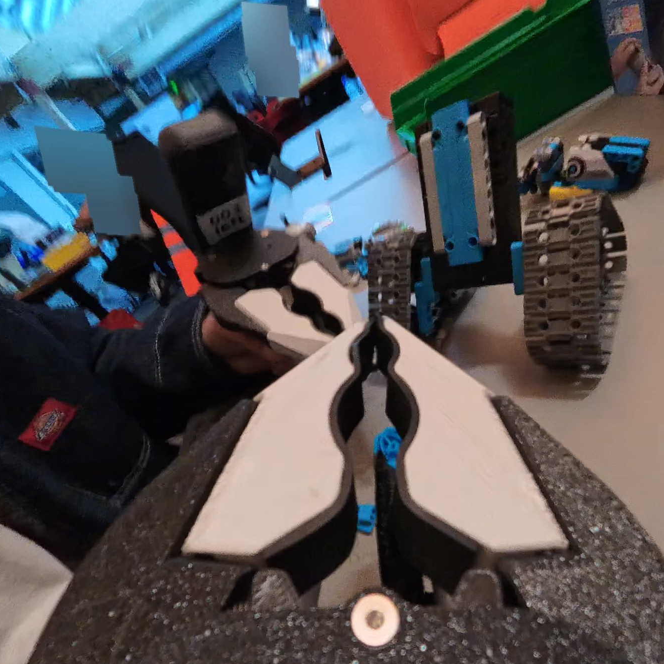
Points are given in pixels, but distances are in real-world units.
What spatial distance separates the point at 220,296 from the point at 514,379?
200mm

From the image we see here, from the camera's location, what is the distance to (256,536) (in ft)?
0.213

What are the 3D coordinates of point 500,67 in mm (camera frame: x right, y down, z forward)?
(203, -310, 479)

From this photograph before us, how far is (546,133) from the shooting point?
504mm

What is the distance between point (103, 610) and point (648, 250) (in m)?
0.342

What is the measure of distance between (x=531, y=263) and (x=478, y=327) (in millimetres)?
91

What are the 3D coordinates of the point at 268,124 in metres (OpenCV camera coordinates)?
(-0.416, -1.468, 3.099)

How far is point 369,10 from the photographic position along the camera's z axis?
2.307 feet

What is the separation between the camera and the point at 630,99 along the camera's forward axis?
0.443 m

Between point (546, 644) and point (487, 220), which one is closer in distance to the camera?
point (546, 644)

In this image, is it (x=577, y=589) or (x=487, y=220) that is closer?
(x=577, y=589)

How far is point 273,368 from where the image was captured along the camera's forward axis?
0.354 m

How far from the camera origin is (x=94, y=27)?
18.495ft

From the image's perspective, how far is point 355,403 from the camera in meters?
0.104

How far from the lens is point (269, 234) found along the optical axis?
31.5cm

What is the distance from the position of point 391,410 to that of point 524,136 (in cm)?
56.1

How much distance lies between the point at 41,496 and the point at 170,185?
1.126 meters

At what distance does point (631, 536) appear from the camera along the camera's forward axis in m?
0.057

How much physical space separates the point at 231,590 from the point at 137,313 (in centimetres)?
412.3

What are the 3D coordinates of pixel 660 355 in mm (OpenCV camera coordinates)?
(183, 13, 201)
